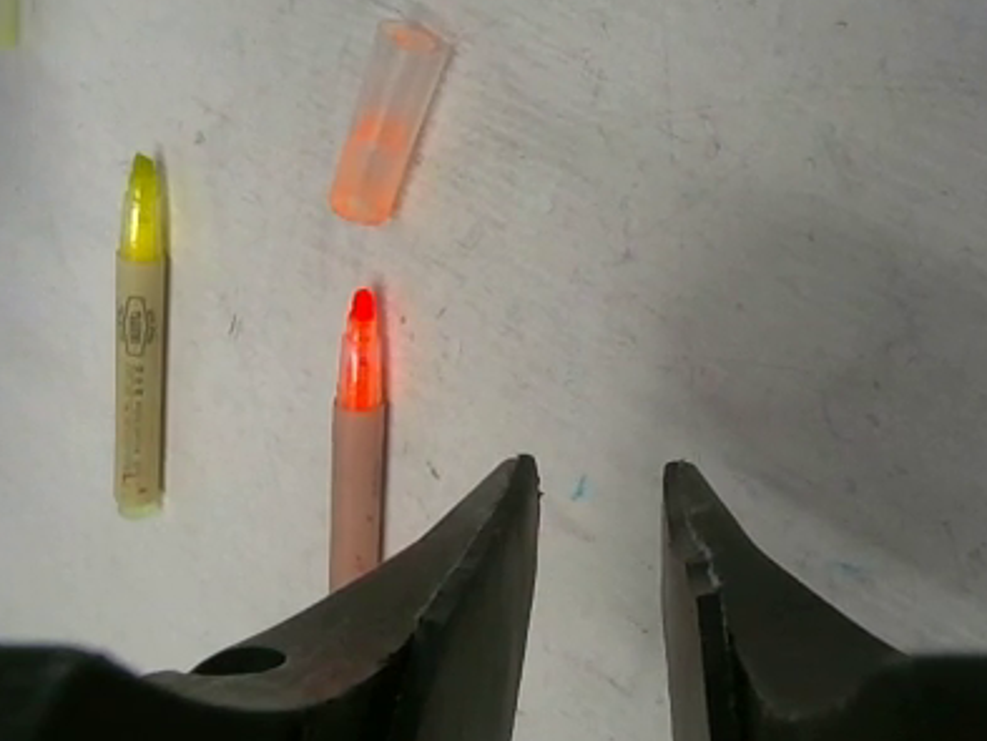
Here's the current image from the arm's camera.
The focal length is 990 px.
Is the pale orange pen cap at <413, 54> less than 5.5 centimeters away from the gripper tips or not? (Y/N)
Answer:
N
